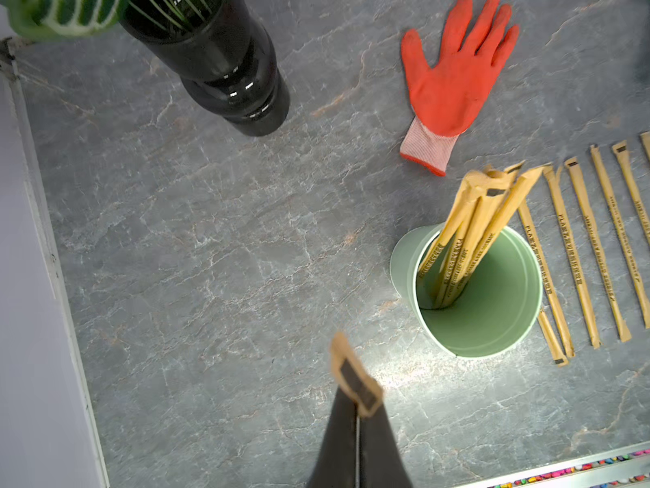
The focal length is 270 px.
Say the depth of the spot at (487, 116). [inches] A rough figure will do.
14 inches
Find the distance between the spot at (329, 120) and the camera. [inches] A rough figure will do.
15 inches
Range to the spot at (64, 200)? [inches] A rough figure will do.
17 inches
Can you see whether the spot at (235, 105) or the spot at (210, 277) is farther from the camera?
The spot at (210, 277)
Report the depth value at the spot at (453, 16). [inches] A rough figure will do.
14 inches
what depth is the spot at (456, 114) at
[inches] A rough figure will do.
14 inches
